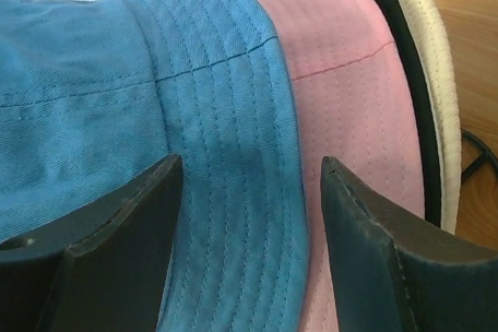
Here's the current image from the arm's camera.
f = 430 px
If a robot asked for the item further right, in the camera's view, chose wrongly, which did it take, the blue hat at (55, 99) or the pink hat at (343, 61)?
the blue hat
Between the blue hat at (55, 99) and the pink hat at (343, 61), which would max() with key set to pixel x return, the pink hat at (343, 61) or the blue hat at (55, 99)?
the pink hat
